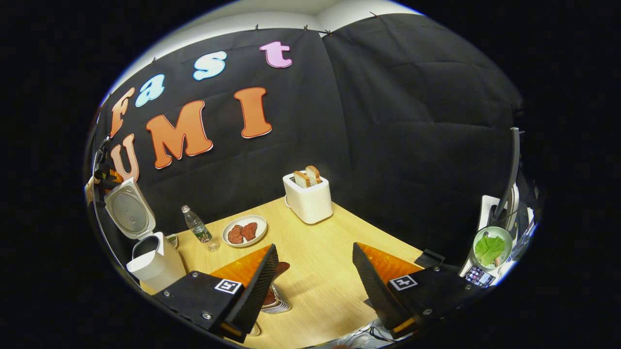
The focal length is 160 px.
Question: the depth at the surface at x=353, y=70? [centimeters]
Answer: 67.7cm

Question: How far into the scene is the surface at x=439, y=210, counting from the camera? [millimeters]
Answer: 564mm

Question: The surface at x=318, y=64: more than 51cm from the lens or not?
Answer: yep

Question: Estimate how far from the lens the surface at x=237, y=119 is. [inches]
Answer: 26.2in

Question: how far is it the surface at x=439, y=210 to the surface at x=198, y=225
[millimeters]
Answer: 1039mm

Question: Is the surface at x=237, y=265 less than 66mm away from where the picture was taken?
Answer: nope

